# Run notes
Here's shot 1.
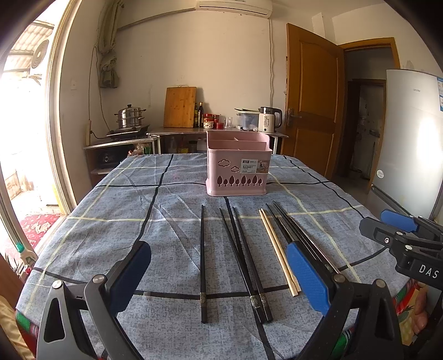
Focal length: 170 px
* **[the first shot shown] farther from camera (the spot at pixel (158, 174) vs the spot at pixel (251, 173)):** spot at pixel (158, 174)
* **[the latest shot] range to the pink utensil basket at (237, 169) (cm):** 38.1
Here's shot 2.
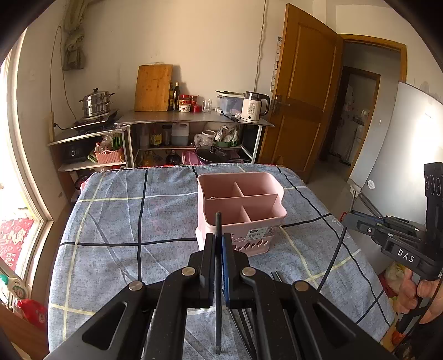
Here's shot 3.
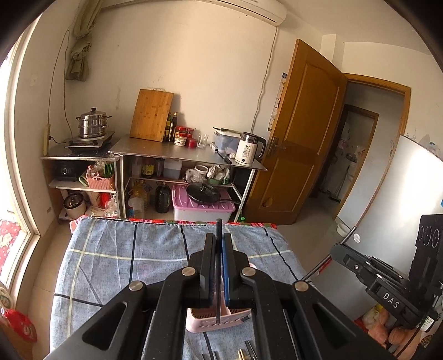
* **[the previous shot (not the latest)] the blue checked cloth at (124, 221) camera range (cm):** 35.5
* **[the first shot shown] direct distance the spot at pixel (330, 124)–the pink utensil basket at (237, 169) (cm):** 174.2
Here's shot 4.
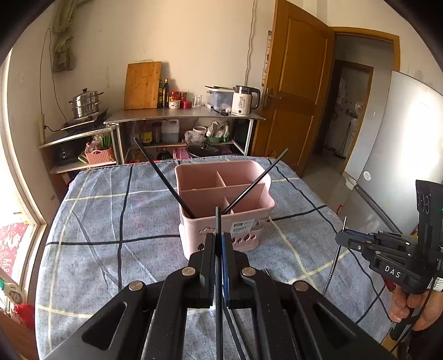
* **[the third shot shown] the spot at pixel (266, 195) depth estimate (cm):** 167.0
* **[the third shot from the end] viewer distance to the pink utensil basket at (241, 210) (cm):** 30.1
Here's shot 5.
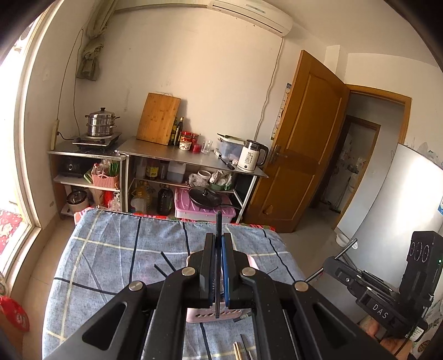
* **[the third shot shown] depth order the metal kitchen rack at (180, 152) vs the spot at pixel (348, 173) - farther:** spot at pixel (348, 173)
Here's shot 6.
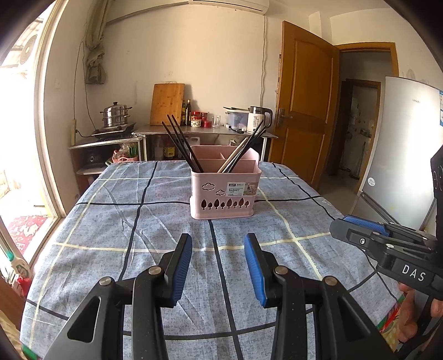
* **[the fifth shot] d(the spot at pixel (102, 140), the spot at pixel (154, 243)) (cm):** 99.3
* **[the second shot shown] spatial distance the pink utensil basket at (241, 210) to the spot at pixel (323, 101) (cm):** 175.8
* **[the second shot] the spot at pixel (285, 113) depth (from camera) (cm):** 133.6
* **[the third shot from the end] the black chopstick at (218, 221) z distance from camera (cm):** 13.7
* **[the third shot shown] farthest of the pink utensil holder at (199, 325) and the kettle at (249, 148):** kettle
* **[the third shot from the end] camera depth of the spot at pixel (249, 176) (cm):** 31.7
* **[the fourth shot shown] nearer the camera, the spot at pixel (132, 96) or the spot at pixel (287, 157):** spot at pixel (132, 96)
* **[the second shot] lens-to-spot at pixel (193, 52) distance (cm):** 112.3
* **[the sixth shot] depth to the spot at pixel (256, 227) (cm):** 36.0
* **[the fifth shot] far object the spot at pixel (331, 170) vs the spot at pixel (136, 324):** spot at pixel (331, 170)
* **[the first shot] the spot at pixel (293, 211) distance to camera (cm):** 34.0
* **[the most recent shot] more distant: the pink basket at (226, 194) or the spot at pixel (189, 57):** spot at pixel (189, 57)
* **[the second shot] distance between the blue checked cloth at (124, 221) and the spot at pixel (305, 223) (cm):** 46.9
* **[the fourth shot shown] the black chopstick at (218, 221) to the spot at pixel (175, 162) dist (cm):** 45.0
